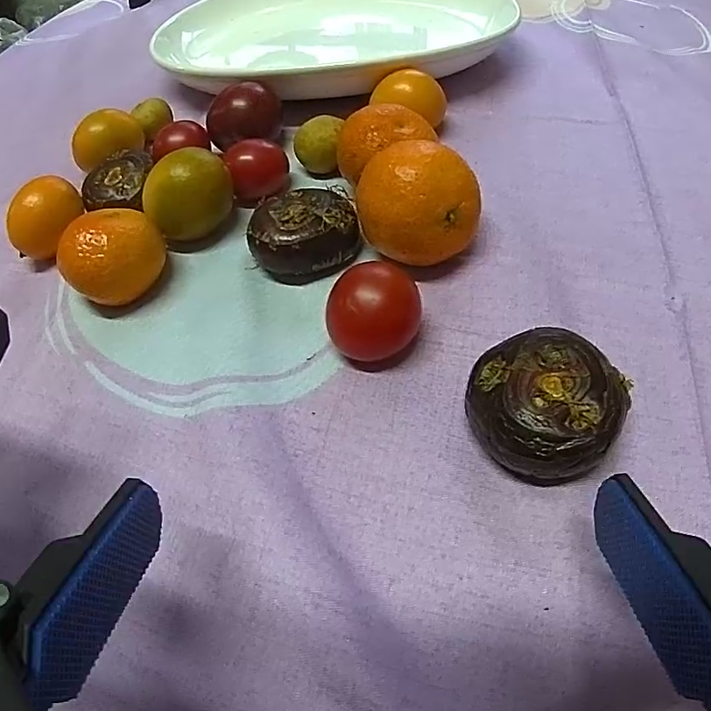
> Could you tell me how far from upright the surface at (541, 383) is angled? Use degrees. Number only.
82
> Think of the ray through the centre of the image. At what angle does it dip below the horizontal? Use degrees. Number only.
53
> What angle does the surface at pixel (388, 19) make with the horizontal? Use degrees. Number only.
3
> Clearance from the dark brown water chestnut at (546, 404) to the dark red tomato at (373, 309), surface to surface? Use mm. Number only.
24
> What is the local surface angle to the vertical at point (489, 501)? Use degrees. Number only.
90
